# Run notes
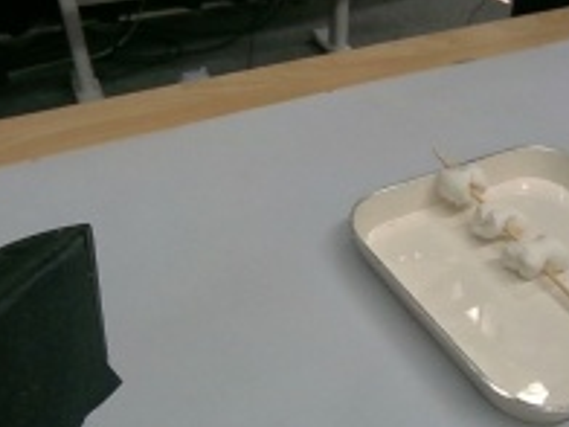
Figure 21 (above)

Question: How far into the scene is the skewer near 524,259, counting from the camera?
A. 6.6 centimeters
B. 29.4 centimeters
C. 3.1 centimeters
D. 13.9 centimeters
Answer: B

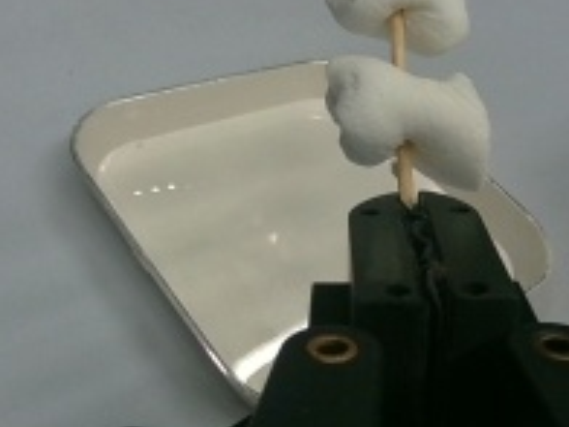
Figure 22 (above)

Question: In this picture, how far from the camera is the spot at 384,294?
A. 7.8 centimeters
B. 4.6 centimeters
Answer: A

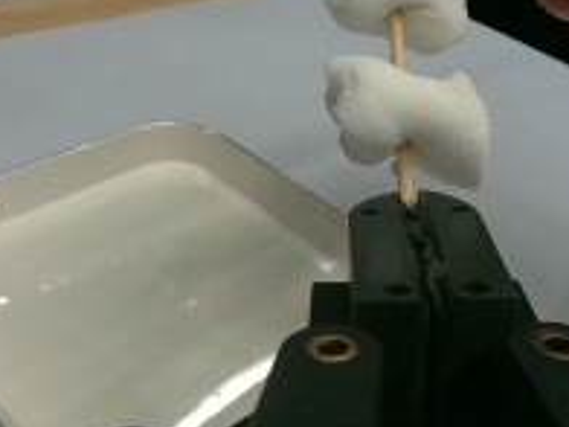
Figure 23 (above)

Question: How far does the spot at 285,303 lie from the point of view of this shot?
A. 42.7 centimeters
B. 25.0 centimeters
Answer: B

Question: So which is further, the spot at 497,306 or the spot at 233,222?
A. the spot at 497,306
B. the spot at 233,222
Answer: B

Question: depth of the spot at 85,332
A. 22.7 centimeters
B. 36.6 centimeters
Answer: A

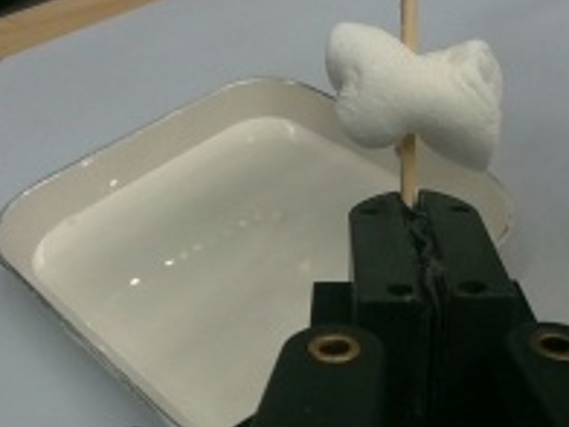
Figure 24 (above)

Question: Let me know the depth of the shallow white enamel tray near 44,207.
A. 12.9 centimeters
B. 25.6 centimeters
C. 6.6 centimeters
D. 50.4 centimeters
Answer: B

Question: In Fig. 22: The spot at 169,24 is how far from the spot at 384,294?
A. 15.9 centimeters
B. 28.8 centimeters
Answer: B

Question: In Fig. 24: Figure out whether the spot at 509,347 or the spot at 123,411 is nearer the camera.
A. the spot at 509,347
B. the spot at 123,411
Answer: A

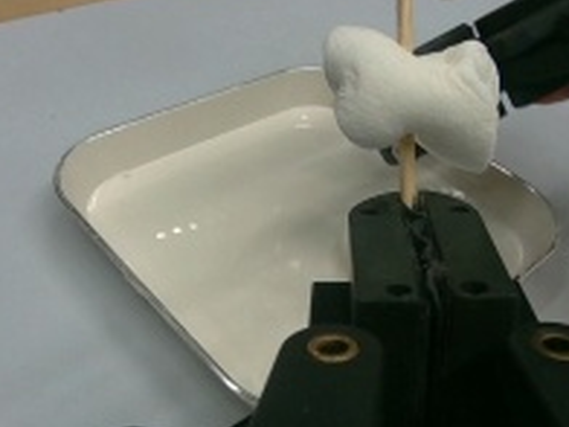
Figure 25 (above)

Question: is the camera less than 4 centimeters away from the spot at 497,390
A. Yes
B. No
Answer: B

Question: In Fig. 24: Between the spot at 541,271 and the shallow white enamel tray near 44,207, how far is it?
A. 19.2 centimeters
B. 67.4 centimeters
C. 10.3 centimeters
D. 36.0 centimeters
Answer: A

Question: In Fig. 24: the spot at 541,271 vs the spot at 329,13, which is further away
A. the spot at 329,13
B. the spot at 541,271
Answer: A

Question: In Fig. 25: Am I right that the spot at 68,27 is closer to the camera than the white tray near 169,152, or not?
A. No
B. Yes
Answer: A

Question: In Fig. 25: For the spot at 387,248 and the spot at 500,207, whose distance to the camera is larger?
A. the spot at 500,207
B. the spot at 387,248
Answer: A

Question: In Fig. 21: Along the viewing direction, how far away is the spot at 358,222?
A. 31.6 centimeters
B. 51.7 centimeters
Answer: A

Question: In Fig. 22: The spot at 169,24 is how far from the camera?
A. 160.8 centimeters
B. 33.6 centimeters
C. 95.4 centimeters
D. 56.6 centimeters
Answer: B

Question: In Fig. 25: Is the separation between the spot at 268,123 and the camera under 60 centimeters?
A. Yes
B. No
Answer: A

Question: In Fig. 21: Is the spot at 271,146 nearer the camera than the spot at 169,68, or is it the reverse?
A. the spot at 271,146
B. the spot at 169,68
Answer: A

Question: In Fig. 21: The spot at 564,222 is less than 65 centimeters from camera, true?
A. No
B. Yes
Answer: B

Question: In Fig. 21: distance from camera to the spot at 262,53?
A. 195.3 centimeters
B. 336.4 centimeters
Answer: A

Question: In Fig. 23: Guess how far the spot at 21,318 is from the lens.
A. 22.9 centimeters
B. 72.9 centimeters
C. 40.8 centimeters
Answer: A

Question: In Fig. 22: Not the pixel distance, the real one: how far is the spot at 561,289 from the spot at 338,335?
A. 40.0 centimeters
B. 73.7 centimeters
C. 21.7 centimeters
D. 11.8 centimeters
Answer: C

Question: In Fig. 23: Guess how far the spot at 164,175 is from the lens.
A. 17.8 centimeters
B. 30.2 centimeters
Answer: B

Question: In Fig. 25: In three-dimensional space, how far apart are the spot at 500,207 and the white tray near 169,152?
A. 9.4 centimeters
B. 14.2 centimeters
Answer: B

